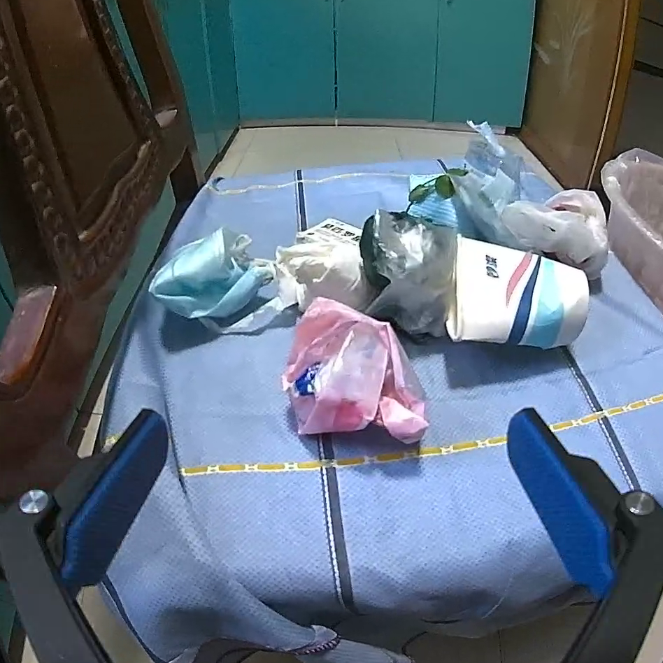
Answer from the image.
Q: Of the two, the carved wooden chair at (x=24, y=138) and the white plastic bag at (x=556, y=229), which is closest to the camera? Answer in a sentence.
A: Of the carved wooden chair at (x=24, y=138) and the white plastic bag at (x=556, y=229), the one in front from the camera's view is the carved wooden chair.
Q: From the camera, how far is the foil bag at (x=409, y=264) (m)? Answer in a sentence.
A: The z-distance from the camera to the foil bag at (x=409, y=264) is 0.237 m.
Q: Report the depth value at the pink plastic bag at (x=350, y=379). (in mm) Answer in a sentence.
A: The range from the camera to the pink plastic bag at (x=350, y=379) is 193 mm.
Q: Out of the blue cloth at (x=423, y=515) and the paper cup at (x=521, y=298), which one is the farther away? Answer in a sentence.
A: Of the two, the blue cloth at (x=423, y=515) and the paper cup at (x=521, y=298), the farther is the paper cup.
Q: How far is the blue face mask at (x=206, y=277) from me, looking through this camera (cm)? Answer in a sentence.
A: The distance from the camera to the blue face mask at (x=206, y=277) is 27.0 cm.
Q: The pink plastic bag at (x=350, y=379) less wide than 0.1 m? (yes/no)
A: yes
